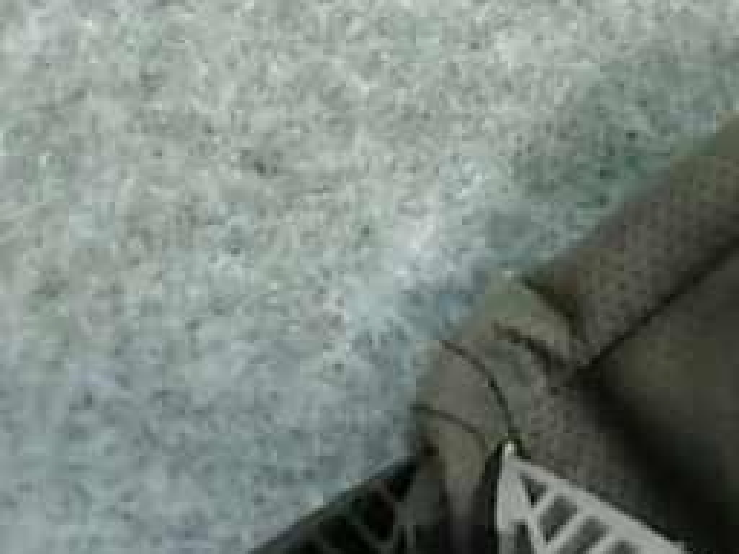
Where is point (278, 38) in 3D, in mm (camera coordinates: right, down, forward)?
(-12, -31, 171)

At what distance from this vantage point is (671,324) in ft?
0.465

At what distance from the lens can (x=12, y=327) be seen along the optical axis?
0.172 metres

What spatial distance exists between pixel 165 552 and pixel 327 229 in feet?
0.150

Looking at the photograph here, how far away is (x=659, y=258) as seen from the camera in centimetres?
14.0

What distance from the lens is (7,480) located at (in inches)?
6.77

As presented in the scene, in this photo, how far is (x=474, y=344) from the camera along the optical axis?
0.474 feet

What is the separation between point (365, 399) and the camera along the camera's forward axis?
16.9 centimetres

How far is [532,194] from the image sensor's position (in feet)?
0.552

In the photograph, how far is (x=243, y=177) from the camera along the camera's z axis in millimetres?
171

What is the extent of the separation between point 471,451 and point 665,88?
0.058 m

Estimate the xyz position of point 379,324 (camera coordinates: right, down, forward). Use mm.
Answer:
(1, 6, 169)

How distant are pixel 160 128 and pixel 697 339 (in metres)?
0.075

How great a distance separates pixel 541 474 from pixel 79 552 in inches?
2.85

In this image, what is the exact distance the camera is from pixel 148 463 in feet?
0.560

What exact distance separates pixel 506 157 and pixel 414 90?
15mm

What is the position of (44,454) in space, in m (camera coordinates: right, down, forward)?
(-0.041, 0.022, 0.172)

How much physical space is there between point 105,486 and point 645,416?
2.76 inches
